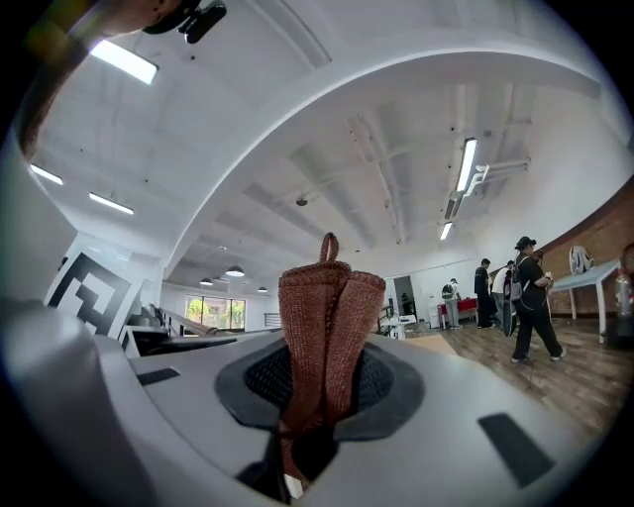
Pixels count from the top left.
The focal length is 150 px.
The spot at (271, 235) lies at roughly 16.7 ft from the camera.
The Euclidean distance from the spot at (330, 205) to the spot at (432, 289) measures 16.0 ft.
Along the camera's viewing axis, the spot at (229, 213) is 12.7 ft out.
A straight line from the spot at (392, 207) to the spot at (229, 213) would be 15.0 ft long.
